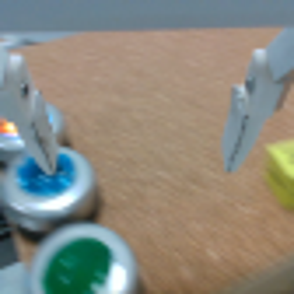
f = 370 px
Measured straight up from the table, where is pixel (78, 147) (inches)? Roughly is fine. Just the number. 0
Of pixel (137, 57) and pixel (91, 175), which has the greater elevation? pixel (91, 175)
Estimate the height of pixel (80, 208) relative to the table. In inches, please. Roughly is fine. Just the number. 1
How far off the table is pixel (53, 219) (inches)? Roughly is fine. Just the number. 1
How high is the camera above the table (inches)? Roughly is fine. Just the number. 9
